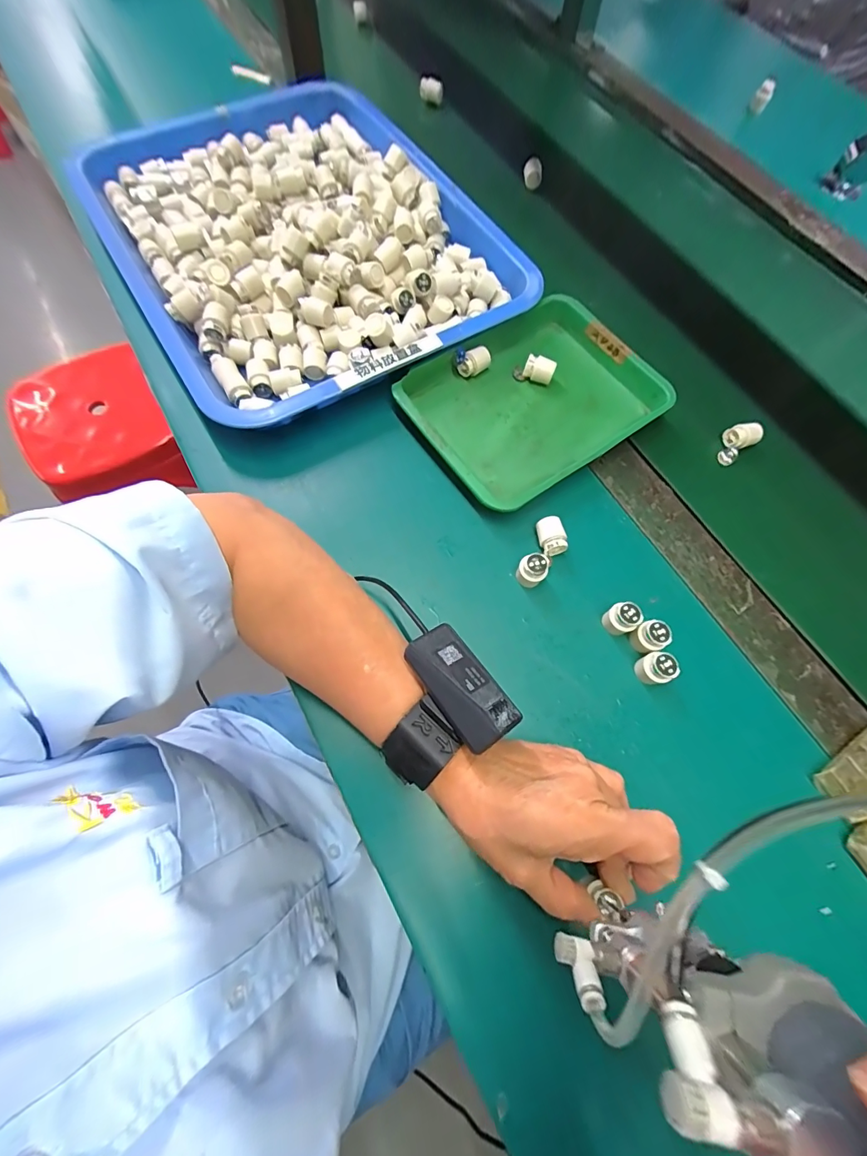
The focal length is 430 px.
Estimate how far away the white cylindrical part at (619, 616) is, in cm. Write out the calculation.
Edge pixels: (608, 632), (637, 605)
True size ≈ 3.0 cm
Size in the image = √((637 − 608)² + (632 − 605)²) = 40 px
Distance = focal length × true size / size in the image = 430 × 3.0 / 40 = 32.2 cm
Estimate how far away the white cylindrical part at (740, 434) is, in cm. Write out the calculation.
Edge pixels: (722, 444), (763, 428)
True size ≈ 4.2 cm
Size in the image = √((763 − 722)² + (444 − 428)²) = 44 px
Distance = focal length × true size / size in the image = 430 × 4.2 / 44 = 41.0 cm
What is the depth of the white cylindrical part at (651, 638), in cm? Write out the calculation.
Edge pixels: (629, 636), (672, 636)
True size ≈ 3.2 cm
Size in the image = 672 − 629 = 43 px
Distance = focal length × true size / size in the image = 430 × 3.2 / 43 = 32.0 cm
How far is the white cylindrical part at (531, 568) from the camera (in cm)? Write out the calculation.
Edge pixels: (532, 552), (532, 588)
True size ≈ 2.7 cm
Size in the image = 588 − 552 = 36 px
Distance = focal length × true size / size in the image = 430 × 2.7 / 36 = 32.2 cm
